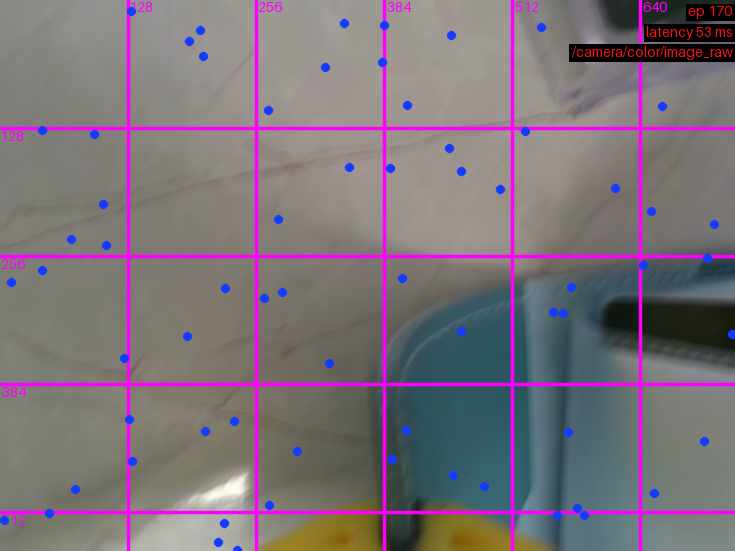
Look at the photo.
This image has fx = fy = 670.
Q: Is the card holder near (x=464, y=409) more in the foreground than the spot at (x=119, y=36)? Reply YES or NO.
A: NO
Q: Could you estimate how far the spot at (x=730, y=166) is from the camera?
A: 13.8 cm
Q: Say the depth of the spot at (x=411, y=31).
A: 10.6 cm
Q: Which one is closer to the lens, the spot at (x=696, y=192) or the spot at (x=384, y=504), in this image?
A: the spot at (x=384, y=504)
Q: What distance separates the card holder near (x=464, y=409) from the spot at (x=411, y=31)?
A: 6.4 cm
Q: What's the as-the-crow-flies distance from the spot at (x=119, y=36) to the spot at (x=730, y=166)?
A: 12.0 cm
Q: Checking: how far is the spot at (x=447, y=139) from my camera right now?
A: 11.2 cm
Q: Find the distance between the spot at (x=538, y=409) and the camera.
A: 12.6 cm
